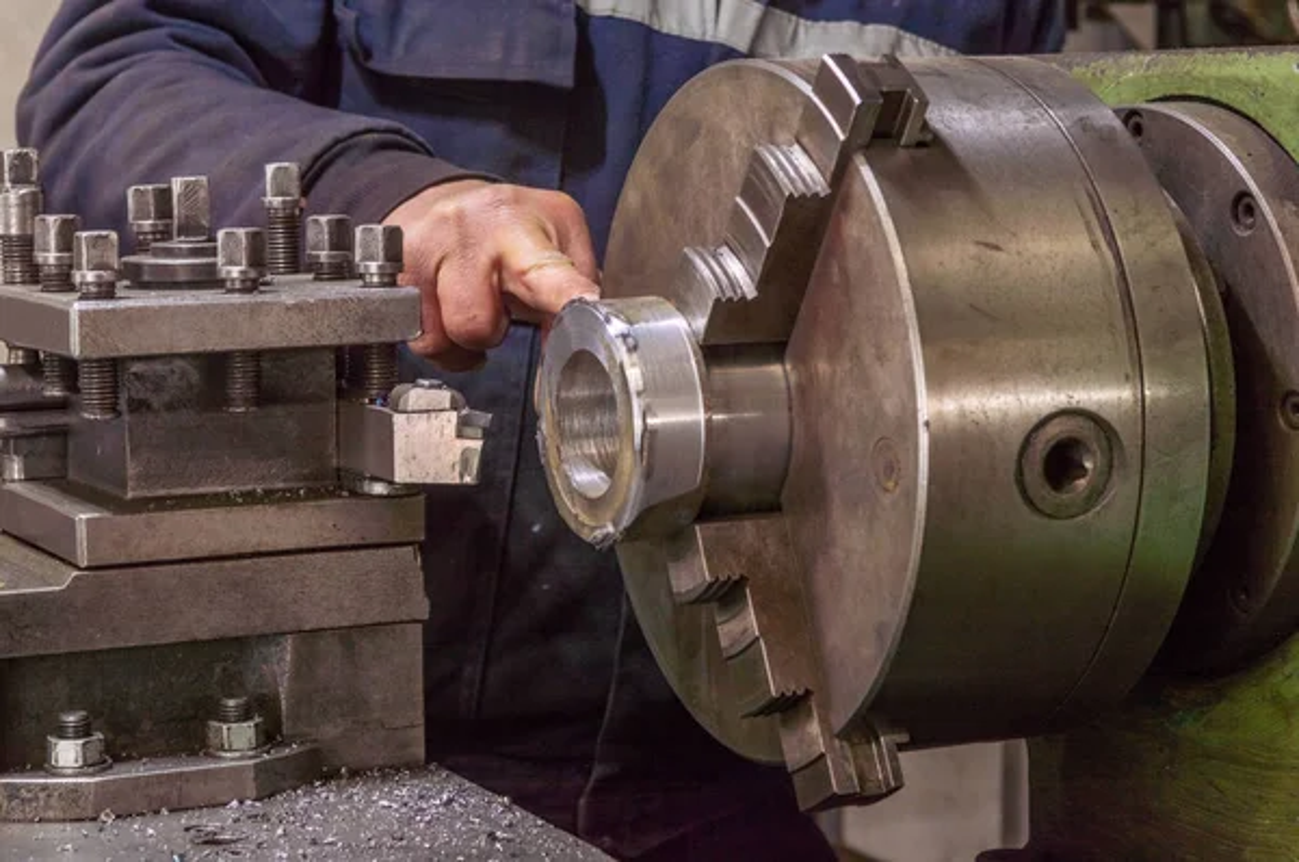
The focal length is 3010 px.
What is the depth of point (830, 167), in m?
1.191
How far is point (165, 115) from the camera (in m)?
1.845
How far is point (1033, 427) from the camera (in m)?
1.171
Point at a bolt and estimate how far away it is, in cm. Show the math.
Position in the image: (96, 289)
Edges: (94, 230), (98, 419)
Apparent size = √((98 - 94)² + (419 - 230)²) = 189 px
Real size ≈ 8.3 cm
Distance = focal length · real size / apparent size = 3010 · 8.3 / 189 = 132.2 cm
